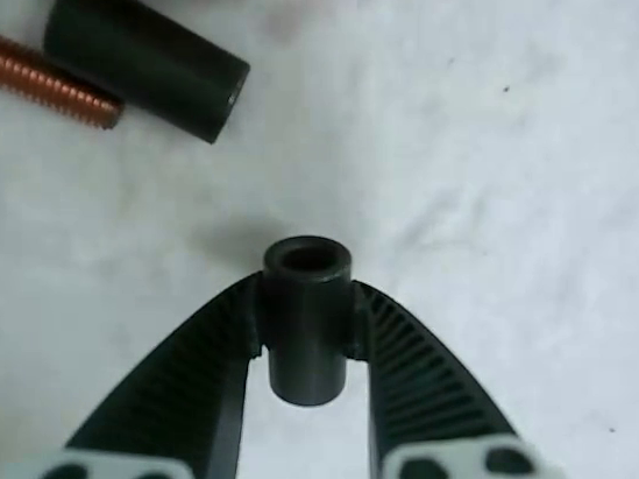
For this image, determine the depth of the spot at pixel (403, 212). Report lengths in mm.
128mm.
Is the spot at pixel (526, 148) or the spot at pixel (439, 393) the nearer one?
The spot at pixel (439, 393).
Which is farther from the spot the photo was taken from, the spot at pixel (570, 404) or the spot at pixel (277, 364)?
The spot at pixel (570, 404).
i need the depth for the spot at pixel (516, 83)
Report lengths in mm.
119mm.
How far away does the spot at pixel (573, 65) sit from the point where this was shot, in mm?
118mm.
